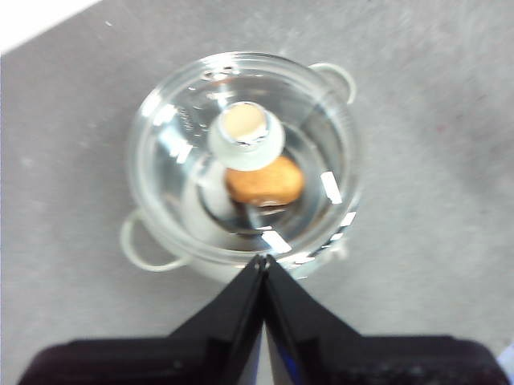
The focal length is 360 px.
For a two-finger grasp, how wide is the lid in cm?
Looks like 23.7 centimetres.
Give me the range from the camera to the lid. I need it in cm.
43.5 centimetres.
